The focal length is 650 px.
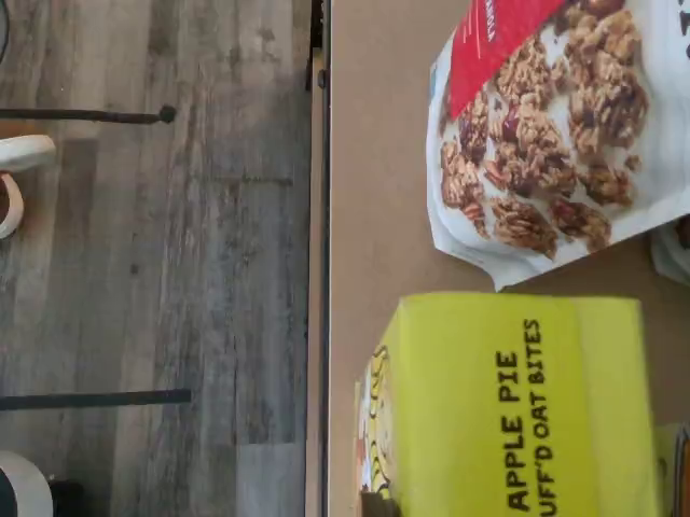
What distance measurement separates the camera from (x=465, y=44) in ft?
0.848

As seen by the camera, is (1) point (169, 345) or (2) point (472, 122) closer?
(2) point (472, 122)

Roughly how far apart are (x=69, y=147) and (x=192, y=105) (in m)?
0.212

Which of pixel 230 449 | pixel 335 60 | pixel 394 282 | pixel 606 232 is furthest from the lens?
pixel 230 449

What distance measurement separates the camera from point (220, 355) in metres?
1.001

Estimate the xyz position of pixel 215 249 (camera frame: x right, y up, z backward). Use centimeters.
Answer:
(-22.5, 3.4, -105.0)

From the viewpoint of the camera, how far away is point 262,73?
3.789ft

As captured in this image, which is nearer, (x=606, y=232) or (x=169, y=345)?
(x=606, y=232)

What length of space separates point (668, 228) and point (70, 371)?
904 mm

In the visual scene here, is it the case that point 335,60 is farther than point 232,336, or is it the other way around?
point 232,336

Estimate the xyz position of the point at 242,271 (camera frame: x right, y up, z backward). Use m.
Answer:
(-0.181, -0.003, -1.044)

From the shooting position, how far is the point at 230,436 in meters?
0.967

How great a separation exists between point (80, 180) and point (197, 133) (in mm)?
205

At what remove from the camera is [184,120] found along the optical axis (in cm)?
111.4

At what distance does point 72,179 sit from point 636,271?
976mm

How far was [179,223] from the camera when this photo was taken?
3.471 ft

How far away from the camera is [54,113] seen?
3.597 feet

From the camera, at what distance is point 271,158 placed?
3.630 ft

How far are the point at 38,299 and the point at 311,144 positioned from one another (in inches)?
19.69

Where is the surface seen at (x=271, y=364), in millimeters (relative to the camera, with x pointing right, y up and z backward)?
(-129, -146, -1004)

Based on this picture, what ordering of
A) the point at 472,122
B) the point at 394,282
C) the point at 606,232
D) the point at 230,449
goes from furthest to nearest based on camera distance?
the point at 230,449 → the point at 394,282 → the point at 472,122 → the point at 606,232

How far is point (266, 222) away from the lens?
3.520 feet

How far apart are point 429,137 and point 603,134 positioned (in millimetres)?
112
